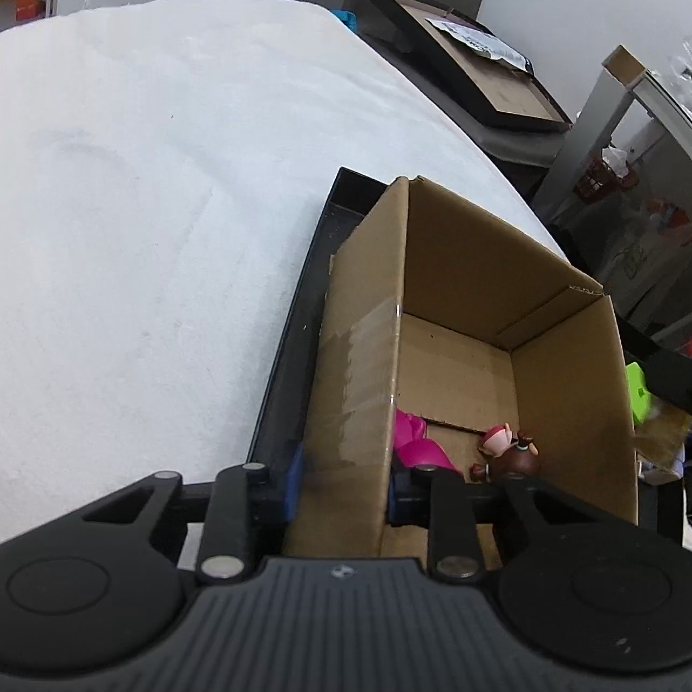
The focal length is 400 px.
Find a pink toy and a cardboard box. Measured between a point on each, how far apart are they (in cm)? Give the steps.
Pink toy: pixel (496, 440), depth ≈ 21.2 cm
Cardboard box: pixel (454, 321), depth ≈ 24.1 cm
Offset in the image plane ≈ 7.1 cm
Depth offset = 24.1 − 21.2 = 2.9 cm
Total distance = √(offset in the image plane² + depth offset²) = √(7.1² + 2.9²) = 7.7 cm
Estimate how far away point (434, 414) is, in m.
0.216
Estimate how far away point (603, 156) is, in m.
0.556
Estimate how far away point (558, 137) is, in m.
0.605
